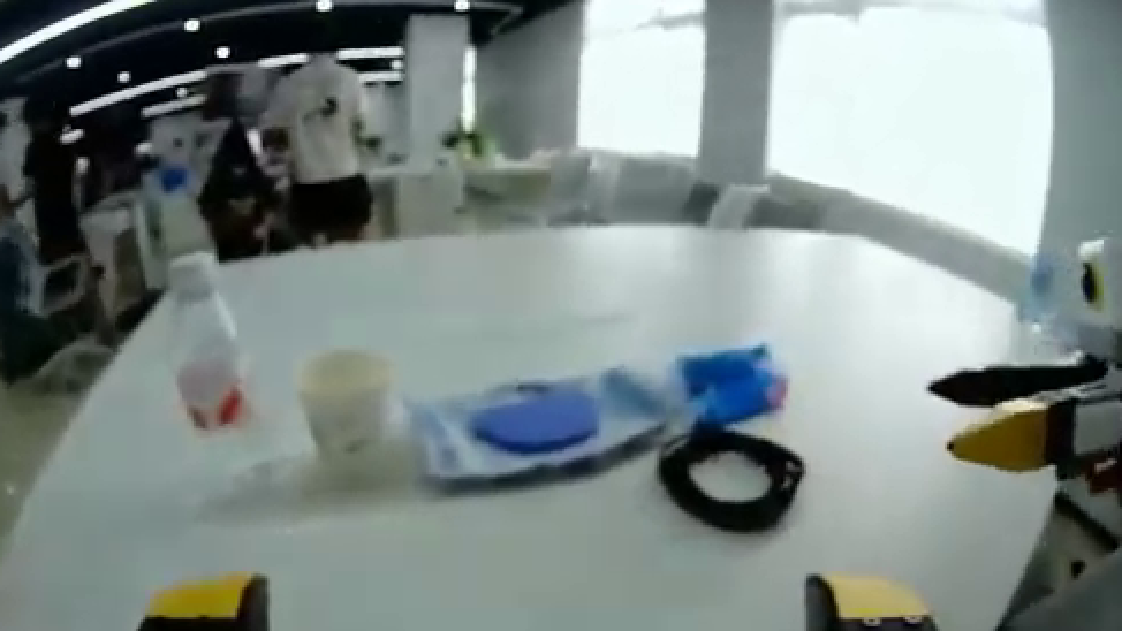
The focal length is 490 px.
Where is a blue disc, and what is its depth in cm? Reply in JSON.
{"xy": [537, 422], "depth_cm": 39.9}
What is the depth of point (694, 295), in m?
0.76
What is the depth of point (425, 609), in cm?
24.7
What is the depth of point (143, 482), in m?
0.31
